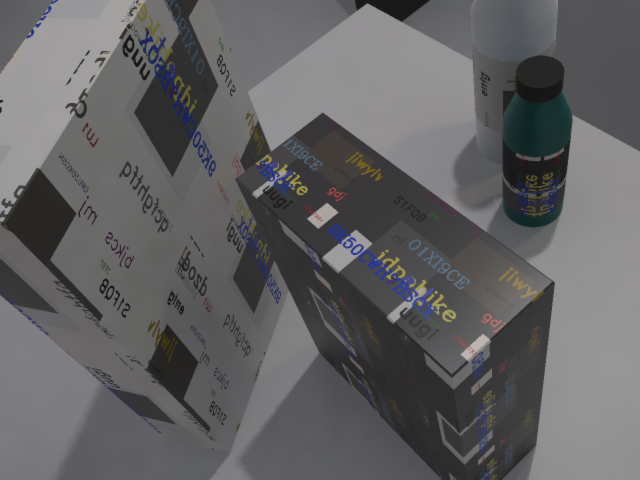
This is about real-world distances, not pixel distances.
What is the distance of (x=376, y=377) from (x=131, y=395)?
156mm

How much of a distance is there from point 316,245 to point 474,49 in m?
0.267

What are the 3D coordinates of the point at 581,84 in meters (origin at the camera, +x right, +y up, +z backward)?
(0.410, 0.244, -1.104)

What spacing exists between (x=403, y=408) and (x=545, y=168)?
8.14 inches

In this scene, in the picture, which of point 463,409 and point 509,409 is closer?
point 463,409

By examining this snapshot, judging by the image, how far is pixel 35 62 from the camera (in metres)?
0.331

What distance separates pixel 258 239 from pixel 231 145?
3.27 inches

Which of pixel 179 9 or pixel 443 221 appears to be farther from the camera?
pixel 179 9

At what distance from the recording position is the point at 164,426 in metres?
0.490

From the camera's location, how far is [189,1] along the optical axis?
0.379 metres

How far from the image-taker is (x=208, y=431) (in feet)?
1.528

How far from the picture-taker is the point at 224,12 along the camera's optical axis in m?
2.281

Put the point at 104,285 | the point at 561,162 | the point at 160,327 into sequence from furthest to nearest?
1. the point at 561,162
2. the point at 160,327
3. the point at 104,285

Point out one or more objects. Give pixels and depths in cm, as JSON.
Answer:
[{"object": "box", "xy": [407, 299], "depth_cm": 30.3}]

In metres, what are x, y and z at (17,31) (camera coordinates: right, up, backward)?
(-1.064, 0.733, -2.474)

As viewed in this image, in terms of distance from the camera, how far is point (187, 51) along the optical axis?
384mm

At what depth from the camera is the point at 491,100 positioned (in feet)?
1.781

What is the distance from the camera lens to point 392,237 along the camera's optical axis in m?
0.323
